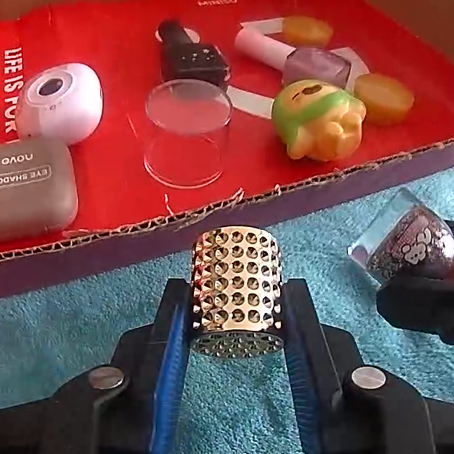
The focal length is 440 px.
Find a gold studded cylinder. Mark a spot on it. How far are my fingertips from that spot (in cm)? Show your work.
Where the fingertips would meet: pixel (232, 295), depth ≈ 13.1 cm
Gold studded cylinder: pixel (235, 261), depth ≈ 11.4 cm
Ahead = object depth - fingertip depth = 11.4 - 13.1 = -1.7 cm
Right of the fingertips ≈ 0.1 cm
Down from the fingertips ≈ -1.4 cm
Distance = √(ahead² + right² + down²) = √((-1.7)² + 0.1² + (-1.4)²) = 2.2 cm
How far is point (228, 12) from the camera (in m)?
0.343
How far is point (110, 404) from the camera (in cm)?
7.3
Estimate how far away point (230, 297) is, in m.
0.108
